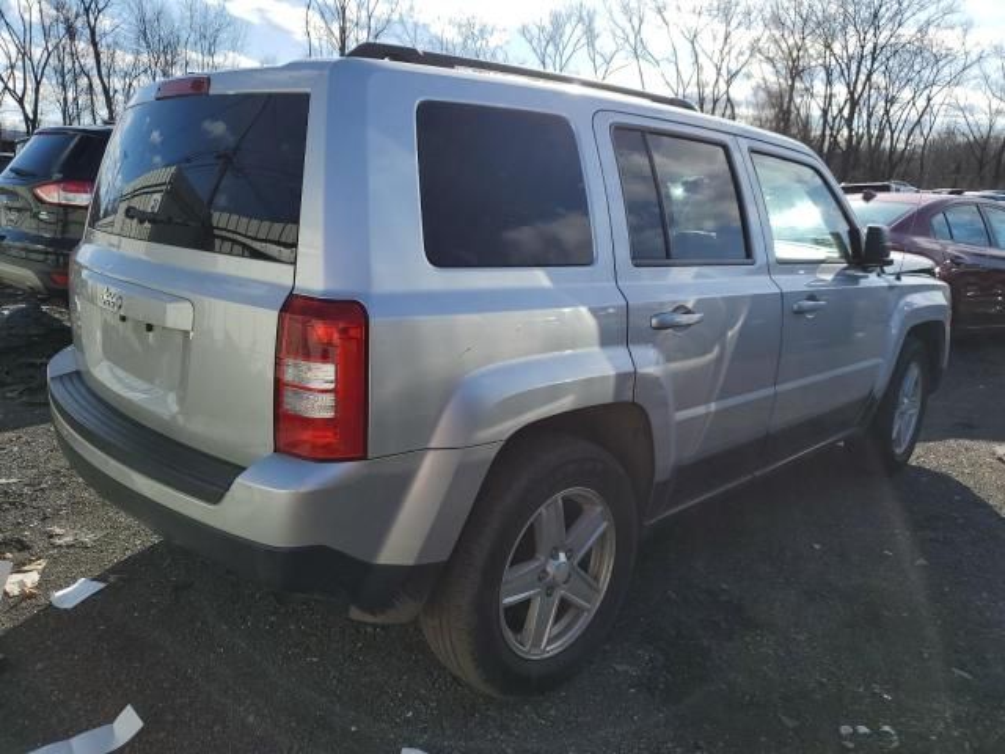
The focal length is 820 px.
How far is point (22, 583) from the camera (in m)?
3.113
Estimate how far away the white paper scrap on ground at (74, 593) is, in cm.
306.2
